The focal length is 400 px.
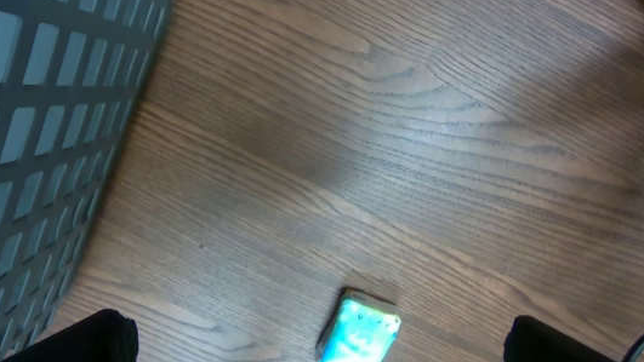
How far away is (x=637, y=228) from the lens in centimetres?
34.6

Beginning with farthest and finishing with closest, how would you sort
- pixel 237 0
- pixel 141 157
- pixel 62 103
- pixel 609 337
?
pixel 609 337, pixel 141 157, pixel 237 0, pixel 62 103

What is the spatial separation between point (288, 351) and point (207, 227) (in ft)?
0.465

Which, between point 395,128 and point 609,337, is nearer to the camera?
point 395,128

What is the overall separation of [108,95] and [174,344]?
0.245 meters

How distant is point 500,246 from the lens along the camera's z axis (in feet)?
1.146

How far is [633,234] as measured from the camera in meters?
0.347

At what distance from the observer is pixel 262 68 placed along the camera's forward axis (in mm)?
321

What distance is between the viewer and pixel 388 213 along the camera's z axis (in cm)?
34.4

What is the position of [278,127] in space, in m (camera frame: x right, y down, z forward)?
(-0.037, -0.044, 0.330)

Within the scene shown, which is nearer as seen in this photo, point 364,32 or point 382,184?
point 364,32

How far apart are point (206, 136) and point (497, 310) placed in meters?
0.305

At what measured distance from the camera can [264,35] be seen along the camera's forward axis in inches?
12.46

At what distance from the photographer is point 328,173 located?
0.337m

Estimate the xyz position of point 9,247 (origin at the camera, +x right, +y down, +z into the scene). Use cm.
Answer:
(-16.2, 3.5, 19.9)

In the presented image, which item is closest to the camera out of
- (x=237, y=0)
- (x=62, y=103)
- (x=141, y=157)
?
(x=62, y=103)

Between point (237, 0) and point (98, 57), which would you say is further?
point (237, 0)

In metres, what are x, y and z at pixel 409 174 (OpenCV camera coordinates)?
(0.074, -0.005, 0.337)

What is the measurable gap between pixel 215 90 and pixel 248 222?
0.115 metres

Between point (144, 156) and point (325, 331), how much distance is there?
0.225 m

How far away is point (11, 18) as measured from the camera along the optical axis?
0.139 m

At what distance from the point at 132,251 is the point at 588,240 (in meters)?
0.408

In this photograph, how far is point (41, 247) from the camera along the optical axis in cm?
23.9
